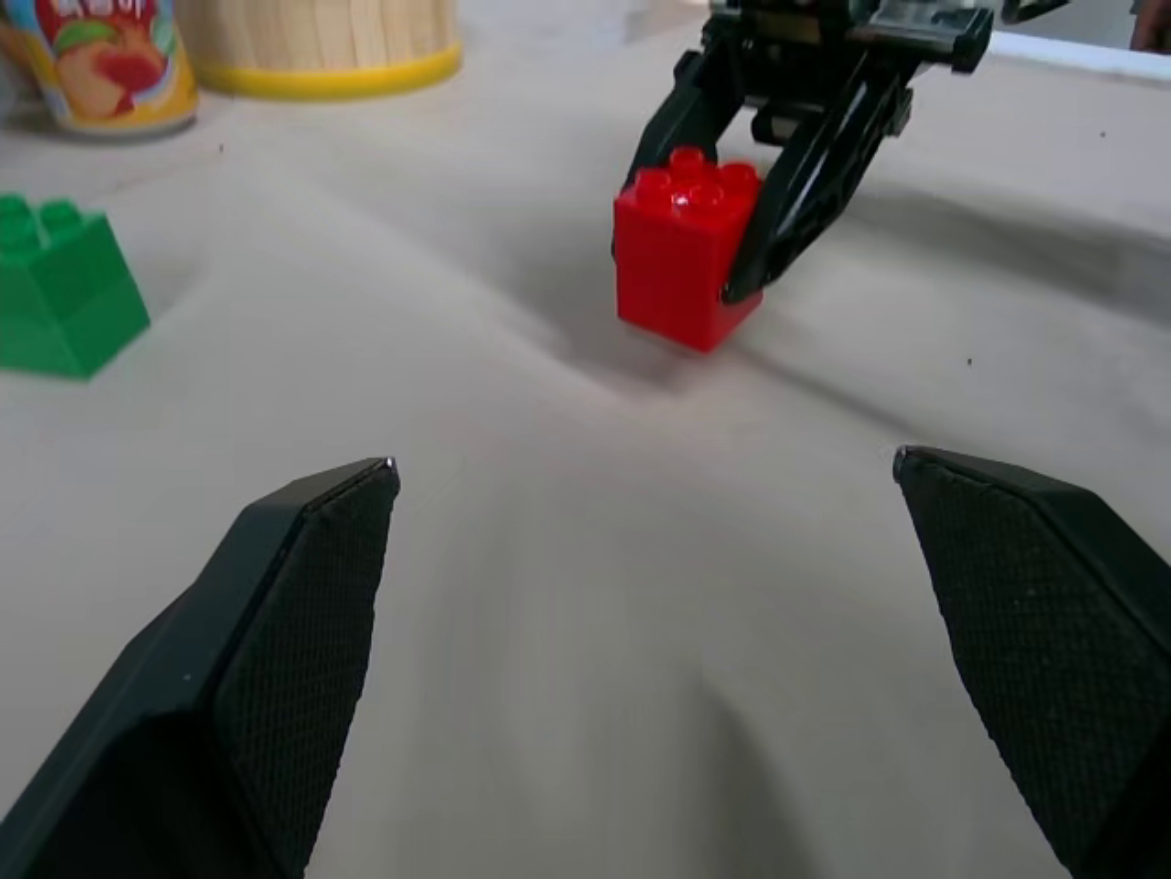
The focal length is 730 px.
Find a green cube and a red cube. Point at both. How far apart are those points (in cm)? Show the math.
Green cube: pixel (70, 303), depth ≈ 19.0 cm
Red cube: pixel (681, 220), depth ≈ 17.4 cm
Offset across the image ≈ 16.1 cm
Depth offset = 19.0 - 17.4 = 1.6 cm
Distance = √(offset across the image² + depth offset²) = √(16.1² + 1.6²) = 16.2 cm
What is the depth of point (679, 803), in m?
0.12
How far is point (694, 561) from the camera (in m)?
0.16
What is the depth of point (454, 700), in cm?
12.9
